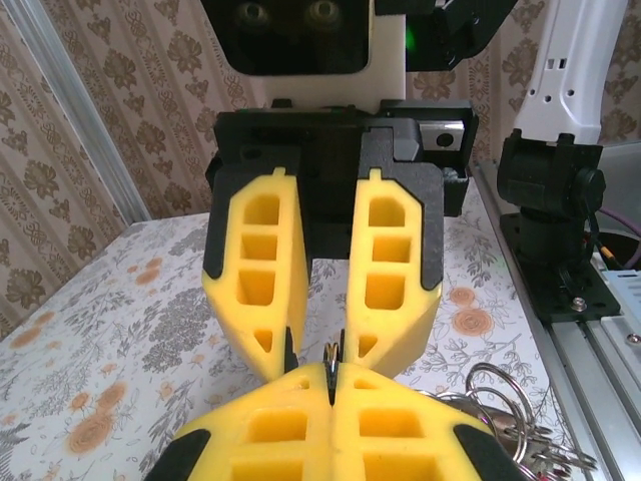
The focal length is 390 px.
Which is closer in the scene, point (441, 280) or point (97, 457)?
point (441, 280)

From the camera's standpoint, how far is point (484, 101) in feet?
2.13

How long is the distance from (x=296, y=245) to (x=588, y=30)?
0.35m

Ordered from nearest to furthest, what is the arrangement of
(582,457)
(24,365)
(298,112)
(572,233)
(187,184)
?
1. (298,112)
2. (582,457)
3. (572,233)
4. (24,365)
5. (187,184)

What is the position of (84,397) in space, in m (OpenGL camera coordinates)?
(-0.267, -0.174, -0.431)

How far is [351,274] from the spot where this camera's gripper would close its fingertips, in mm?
30

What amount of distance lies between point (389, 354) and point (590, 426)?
28.8 cm

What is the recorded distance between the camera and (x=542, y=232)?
40.2 centimetres

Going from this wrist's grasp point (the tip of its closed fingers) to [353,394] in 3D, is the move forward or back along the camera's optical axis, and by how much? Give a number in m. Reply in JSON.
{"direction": "back", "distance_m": 0.020}

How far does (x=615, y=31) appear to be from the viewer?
1.069 ft

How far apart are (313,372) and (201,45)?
0.74m

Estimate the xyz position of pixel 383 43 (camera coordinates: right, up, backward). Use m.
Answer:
(0.018, 0.060, -0.118)

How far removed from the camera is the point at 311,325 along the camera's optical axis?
44.9 cm

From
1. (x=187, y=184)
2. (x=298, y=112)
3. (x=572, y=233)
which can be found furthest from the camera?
(x=187, y=184)

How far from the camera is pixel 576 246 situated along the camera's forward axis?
0.40 metres

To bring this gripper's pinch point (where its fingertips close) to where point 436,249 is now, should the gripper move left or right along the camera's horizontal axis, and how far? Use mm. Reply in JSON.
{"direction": "right", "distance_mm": 30}

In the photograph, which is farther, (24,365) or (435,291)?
(24,365)

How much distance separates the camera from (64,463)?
14.29 inches

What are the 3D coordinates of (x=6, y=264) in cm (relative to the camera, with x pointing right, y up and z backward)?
(-51.6, -3.7, -62.7)

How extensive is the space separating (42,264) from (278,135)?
0.74 meters

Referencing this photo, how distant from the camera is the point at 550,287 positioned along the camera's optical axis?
0.40 meters

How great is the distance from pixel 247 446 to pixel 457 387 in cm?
32.3

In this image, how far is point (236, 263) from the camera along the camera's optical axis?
4.43 inches

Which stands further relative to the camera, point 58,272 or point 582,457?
point 58,272

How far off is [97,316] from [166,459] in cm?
60.3

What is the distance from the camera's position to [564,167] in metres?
0.35

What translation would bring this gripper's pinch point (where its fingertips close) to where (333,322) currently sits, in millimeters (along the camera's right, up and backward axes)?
(9, -58, -351)
